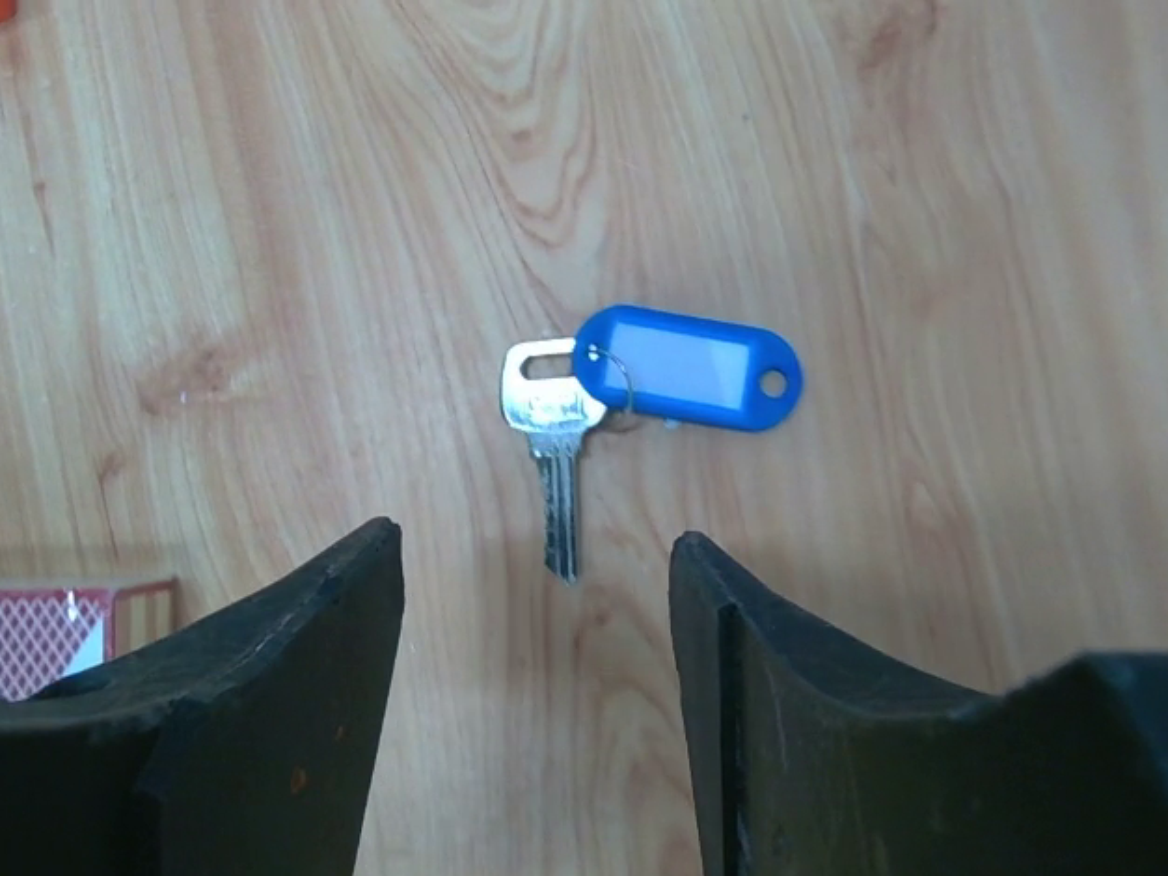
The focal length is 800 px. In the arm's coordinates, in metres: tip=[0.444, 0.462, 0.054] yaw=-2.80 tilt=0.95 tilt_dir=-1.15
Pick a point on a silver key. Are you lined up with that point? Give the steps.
Silver key: pixel (554, 410)
Where the gripper would land if lowered straight down: (555, 533)
Gap right in the picture ≈ 0.000 m
Gap up in the picture ≈ 0.028 m
Picture right, in the arm's axes = (cos(yaw), sin(yaw)) = (cos(-2.80), sin(-2.80)) = (-0.942, -0.335)
Picture up, in the arm's axes = (-sin(yaw), cos(yaw)) = (0.335, -0.942)
Move = gap right * picture right + gap up * picture up = 0.000 * (-0.942, -0.335) + 0.028 * (0.335, -0.942) = (0.009, -0.026) m
Goal = tip + move = (0.444, 0.462) + (0.009, -0.026) = (0.453, 0.436) m
Distance to move = sqrt(0.009^2 + (-0.026)^2) = 0.028 m
Lined up (within 0.02 m)? 0.028 >= 0.02, so no
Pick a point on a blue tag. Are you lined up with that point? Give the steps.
Blue tag: pixel (703, 371)
Where the gripper would land if lowered straight down: (555, 533)
Gap right in the picture ≈ 0.032 m
Gap up in the picture ≈ 0.034 m
Picture right, in the arm's axes = (cos(yaw), sin(yaw)) = (cos(-2.80), sin(-2.80)) = (-0.942, -0.335)
Picture up, in the arm's axes = (-sin(yaw), cos(yaw)) = (0.335, -0.942)
Move = gap right * picture right + gap up * picture up = 0.032 * (-0.942, -0.335) + 0.034 * (0.335, -0.942) = (-0.019, -0.043) m
Goal = tip + move = (0.444, 0.462) + (-0.019, -0.043) = (0.425, 0.419) m
Distance to move = sqrt((-0.019)^2 + (-0.043)^2) = 0.047 m
Lined up (within 0.02 m)? 0.047 >= 0.02, so no
